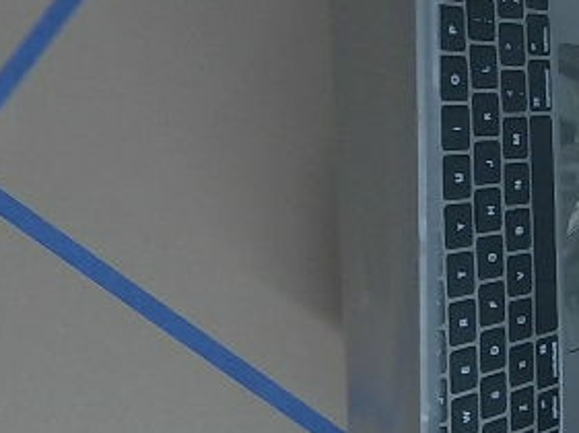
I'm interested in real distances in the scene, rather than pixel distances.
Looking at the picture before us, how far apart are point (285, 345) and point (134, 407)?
7.6 centimetres

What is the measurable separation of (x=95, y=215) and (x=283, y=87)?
107 mm

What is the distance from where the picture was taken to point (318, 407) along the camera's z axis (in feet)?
1.531

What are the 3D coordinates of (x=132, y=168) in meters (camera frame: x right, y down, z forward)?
(-0.073, -0.023, 0.452)

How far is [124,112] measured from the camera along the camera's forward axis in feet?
1.479

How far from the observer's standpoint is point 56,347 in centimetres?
45.0

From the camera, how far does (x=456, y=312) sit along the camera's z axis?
16.26 inches

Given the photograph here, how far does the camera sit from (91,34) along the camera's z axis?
44.8 cm

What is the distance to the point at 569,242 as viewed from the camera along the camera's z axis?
45.6 cm

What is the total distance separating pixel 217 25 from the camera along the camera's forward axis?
1.493 feet

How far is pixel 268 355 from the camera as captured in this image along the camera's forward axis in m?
0.462

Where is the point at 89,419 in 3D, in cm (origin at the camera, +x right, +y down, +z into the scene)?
(-9.3, 9.5, 45.2)

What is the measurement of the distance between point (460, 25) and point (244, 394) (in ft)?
0.656

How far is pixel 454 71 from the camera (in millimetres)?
409

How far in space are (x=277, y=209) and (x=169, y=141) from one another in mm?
60

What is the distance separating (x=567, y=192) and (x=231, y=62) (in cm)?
17.2

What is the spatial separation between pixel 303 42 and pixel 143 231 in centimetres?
11.8

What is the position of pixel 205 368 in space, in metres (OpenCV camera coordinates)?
(-0.040, 0.072, 0.459)
